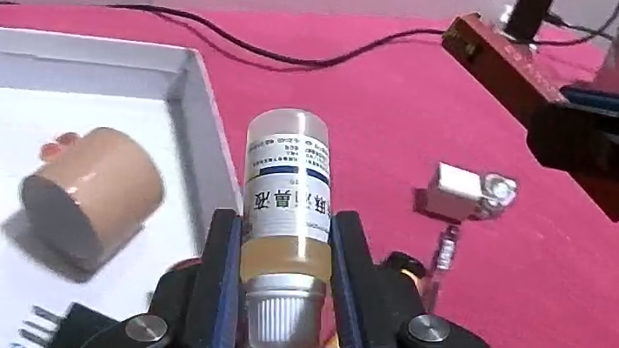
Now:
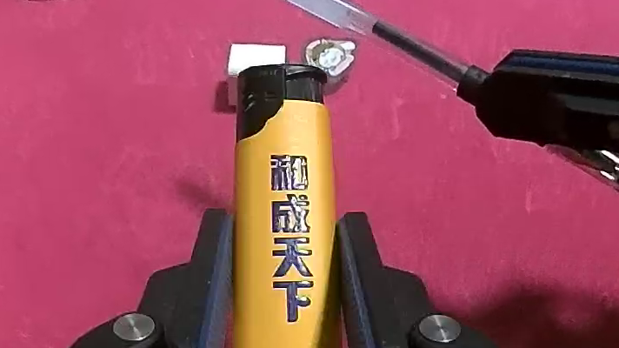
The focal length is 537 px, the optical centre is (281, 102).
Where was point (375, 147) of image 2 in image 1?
[525, 268]
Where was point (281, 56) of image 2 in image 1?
[476, 184]
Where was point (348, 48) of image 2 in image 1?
[512, 186]
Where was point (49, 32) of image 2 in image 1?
[261, 99]
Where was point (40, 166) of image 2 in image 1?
hidden
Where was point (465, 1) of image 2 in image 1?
hidden
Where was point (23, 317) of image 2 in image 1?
out of view
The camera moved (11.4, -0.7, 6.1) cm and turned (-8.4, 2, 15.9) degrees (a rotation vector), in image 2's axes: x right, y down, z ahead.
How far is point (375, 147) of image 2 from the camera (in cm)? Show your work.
In image 1: (525, 268)
Lens distortion: too large to triangulate
Depth ≈ 25.6 cm
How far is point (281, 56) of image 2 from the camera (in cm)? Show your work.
In image 1: (476, 184)
Lens distortion: too large to triangulate
Depth ≈ 26.4 cm
